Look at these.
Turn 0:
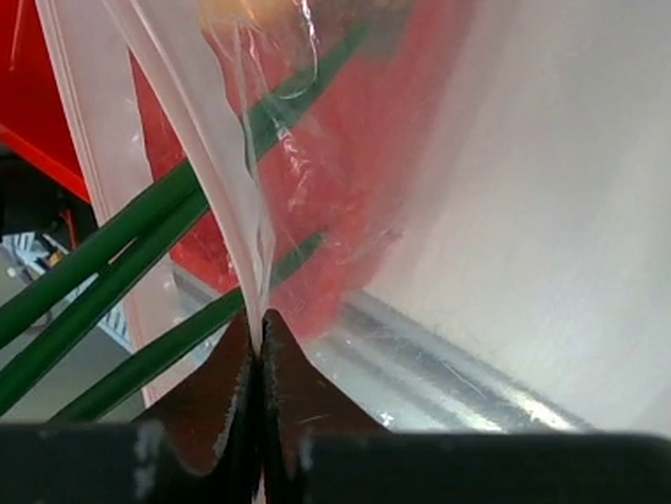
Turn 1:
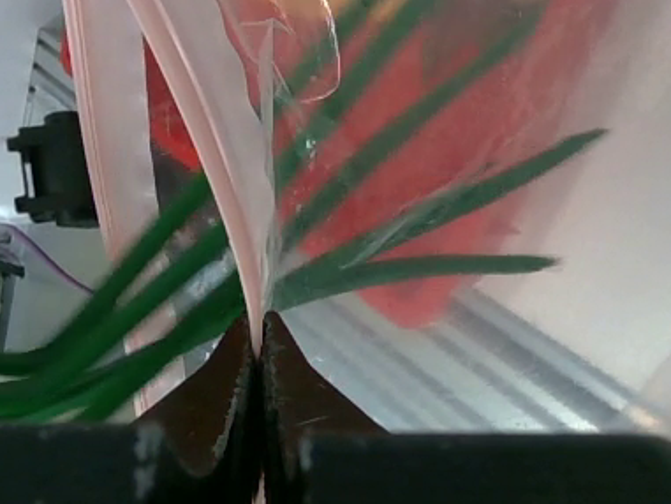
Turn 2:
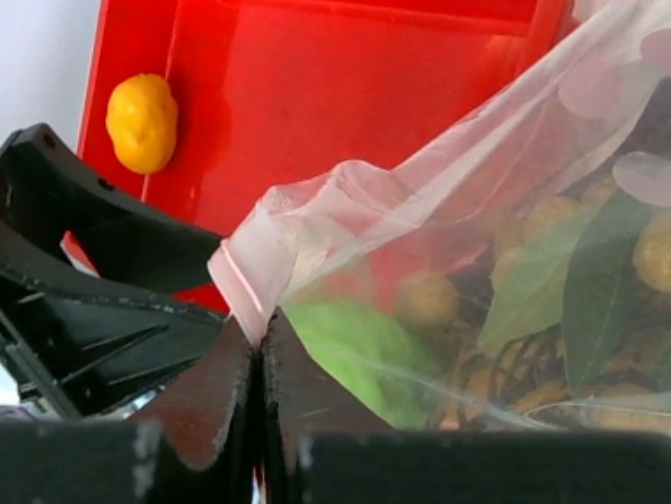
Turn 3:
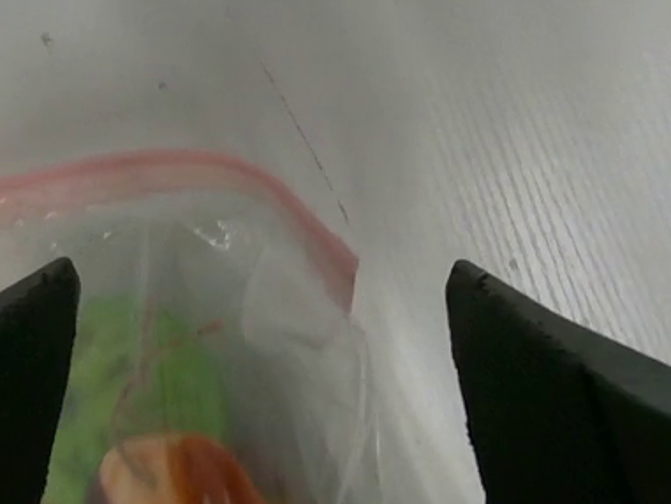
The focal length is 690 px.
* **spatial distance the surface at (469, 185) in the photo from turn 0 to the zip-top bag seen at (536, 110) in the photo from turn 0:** 5.7 centimeters.
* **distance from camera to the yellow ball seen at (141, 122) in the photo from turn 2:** 58.8 centimeters.
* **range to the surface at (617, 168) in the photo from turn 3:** 23.3 centimeters.
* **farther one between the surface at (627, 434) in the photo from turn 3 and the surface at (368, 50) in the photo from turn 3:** The surface at (368, 50) in the photo from turn 3.
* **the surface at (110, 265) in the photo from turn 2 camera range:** 33.5 centimeters.
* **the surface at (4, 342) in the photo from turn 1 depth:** 90.4 centimeters.
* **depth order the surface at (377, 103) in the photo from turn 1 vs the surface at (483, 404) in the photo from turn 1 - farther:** The surface at (483, 404) in the photo from turn 1.
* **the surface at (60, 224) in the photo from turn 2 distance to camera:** 30.4 centimeters.
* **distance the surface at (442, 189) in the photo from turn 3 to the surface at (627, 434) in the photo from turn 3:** 16.3 centimeters.
